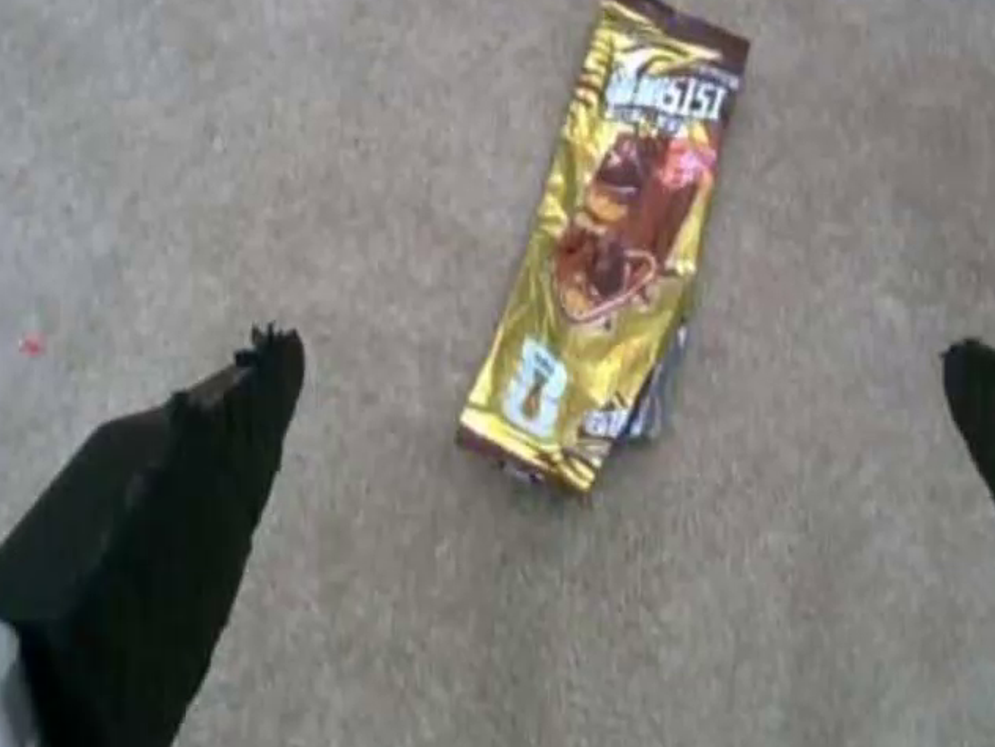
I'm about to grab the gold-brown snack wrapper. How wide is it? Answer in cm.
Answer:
7.3
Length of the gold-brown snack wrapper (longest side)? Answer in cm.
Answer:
20.4
